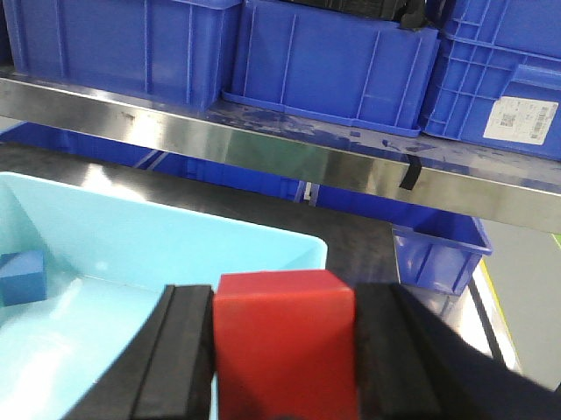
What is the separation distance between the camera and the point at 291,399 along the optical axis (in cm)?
10.2

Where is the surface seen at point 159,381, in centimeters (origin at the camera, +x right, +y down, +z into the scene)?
(-2.1, 3.2, 7.5)

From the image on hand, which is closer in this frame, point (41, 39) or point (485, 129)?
point (41, 39)

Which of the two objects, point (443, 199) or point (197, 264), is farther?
point (443, 199)

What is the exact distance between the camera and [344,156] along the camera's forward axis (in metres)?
0.595

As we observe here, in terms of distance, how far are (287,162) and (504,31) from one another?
39.5 centimetres

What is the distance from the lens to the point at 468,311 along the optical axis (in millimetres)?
1147

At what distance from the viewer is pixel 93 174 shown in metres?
0.639

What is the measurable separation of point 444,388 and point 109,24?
27.25 inches

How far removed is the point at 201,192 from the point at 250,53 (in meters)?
0.261

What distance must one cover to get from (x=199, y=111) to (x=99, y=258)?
0.951 feet

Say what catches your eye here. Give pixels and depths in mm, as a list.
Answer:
- turquoise bin [175, 237]: 418 mm
- red cube [286, 314]: 98 mm

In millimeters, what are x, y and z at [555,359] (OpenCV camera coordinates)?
(928, 553, 1460)

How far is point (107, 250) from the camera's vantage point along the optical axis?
436 mm

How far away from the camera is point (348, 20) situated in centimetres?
68.9

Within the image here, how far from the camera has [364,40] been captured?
27.49 inches

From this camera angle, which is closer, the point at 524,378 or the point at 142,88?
the point at 524,378

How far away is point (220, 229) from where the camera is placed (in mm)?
407
